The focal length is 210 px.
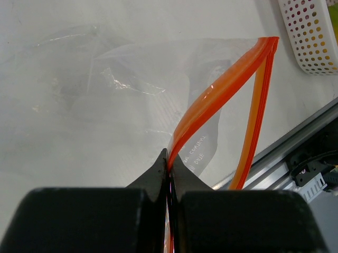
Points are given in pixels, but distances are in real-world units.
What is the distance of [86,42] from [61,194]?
0.274 m

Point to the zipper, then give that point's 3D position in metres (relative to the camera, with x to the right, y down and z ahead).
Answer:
(221, 88), at (0.028, -0.020, 0.113)

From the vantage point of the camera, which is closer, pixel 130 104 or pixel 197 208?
pixel 197 208

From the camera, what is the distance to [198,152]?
329mm

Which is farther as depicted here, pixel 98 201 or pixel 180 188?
pixel 180 188

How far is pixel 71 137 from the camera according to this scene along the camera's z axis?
0.860 ft

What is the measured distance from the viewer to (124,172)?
0.942ft

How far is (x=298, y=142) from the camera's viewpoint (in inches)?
15.33

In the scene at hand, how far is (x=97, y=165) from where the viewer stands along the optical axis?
0.274 metres

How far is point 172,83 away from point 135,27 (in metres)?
0.092

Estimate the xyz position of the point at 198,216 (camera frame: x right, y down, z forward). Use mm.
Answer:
(4, 14, 31)

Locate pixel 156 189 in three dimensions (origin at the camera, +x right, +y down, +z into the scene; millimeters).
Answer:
(-5, 24, 77)

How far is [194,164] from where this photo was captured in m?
0.326

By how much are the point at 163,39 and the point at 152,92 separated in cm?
8.0

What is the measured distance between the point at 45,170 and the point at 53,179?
1.6 centimetres

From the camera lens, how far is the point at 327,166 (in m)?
0.404

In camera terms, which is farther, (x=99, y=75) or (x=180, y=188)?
(x=99, y=75)

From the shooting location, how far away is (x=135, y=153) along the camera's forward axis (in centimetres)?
29.1
